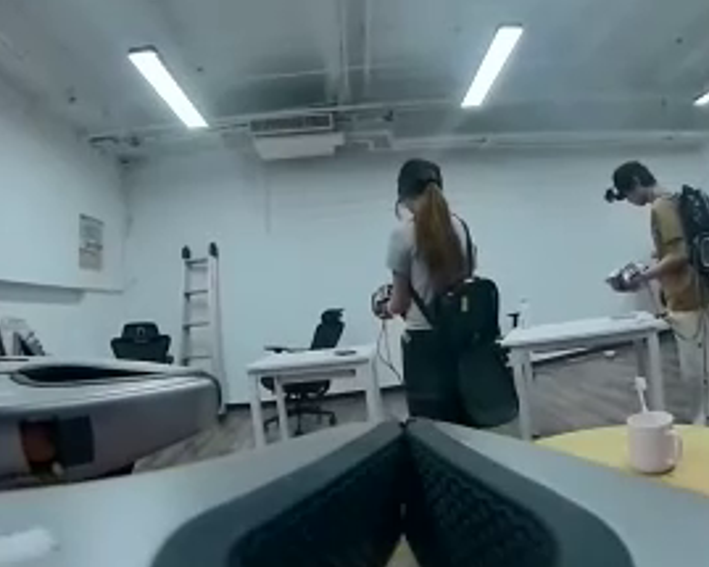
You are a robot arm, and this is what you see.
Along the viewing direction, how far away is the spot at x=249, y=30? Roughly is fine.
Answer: It's roughly 2.9 m from the lens.
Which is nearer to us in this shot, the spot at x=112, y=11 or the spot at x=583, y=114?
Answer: Should be the spot at x=112, y=11.
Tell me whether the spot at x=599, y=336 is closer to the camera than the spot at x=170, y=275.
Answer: Yes.
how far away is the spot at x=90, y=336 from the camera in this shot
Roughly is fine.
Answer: 3.9 m, roughly.
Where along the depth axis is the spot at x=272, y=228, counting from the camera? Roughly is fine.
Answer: I'd estimate 4.5 m.
